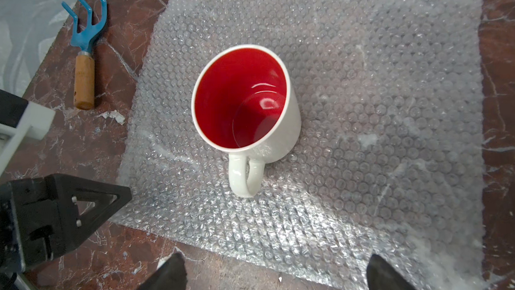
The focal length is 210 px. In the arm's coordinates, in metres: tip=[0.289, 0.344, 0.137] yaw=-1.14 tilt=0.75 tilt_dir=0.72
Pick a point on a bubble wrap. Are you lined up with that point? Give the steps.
Bubble wrap: at (375, 186)
Where the gripper would land, going straight down: (306, 228)
Offset right in the image ≈ 0.069 m
Offset up in the image ≈ 0.039 m
Image right, in the arm's axes = (cos(yaw), sin(yaw)) = (cos(-1.14), sin(-1.14)) = (0.418, -0.909)
Image up, in the arm's axes = (-sin(yaw), cos(yaw)) = (0.909, 0.418)
Move = offset right × image right + offset up × image up = 0.069 × (0.418, -0.909) + 0.039 × (0.909, 0.418) = (0.064, -0.046) m
Goal = tip + move = (0.289, 0.344) + (0.064, -0.046) = (0.353, 0.298) m
Length of the move = √(0.064² + (-0.046)²) = 0.079 m
Lined up (within 0.02 m)? 0.079 ≥ 0.02, so no
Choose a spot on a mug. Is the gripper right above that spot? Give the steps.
Mug: at (244, 101)
Where the gripper would land, going straight down: (306, 228)
Offset right in the image ≈ -0.059 m
Offset up in the image ≈ 0.120 m
Image right, in the arm's axes = (cos(yaw), sin(yaw)) = (cos(-1.14), sin(-1.14)) = (0.418, -0.909)
Image up, in the arm's axes = (-sin(yaw), cos(yaw)) = (0.909, 0.418)
Move = offset right × image right + offset up × image up = -0.059 × (0.418, -0.909) + 0.120 × (0.909, 0.418) = (0.084, 0.104) m
Goal = tip + move = (0.289, 0.344) + (0.084, 0.104) = (0.373, 0.448) m
Length of the move = √(0.084² + 0.104²) = 0.134 m
Lined up (within 0.02 m)? 0.134 ≥ 0.02, so no
